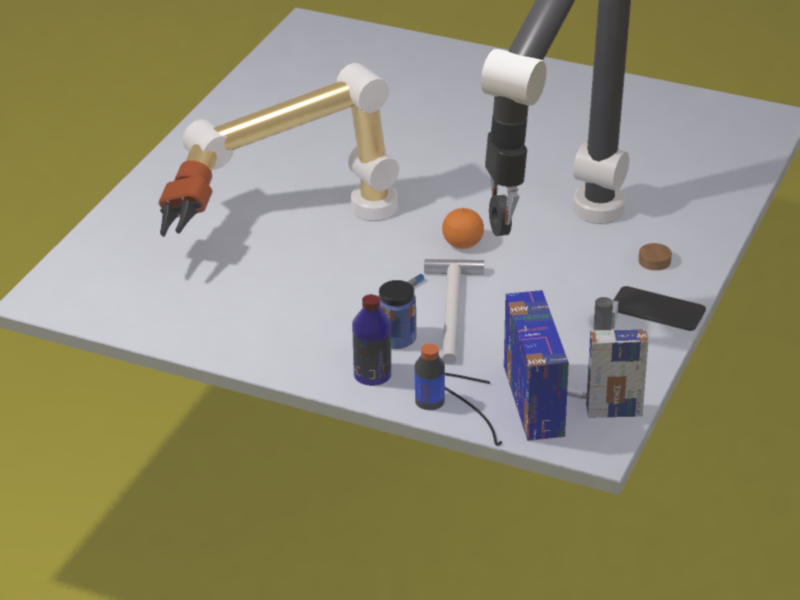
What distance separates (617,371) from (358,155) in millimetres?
765

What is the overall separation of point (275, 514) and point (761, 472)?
104.5 cm

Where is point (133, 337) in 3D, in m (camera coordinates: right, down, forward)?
(-0.471, 0.066, 3.554)

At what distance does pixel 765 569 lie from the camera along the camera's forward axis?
160.64 inches

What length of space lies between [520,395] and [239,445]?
1.223 meters

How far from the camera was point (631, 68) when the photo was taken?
574.7 centimetres

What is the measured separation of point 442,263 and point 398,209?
23.4cm

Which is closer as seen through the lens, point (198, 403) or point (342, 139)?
point (342, 139)

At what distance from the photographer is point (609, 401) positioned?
10.956 ft

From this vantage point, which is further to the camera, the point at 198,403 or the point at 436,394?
the point at 198,403

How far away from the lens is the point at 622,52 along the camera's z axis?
3.654 metres

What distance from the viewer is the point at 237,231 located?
3822 millimetres

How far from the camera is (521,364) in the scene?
10.812 feet

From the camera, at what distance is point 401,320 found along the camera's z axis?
3476 mm

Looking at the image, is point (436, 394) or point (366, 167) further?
point (366, 167)

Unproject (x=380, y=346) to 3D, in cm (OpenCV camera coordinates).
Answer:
(-3.3, 7.8, 339.0)

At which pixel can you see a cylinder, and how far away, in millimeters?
(603, 314), 3498 millimeters

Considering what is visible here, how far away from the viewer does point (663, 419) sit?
4470 millimetres

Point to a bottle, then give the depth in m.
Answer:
[429, 378], 3.340 m
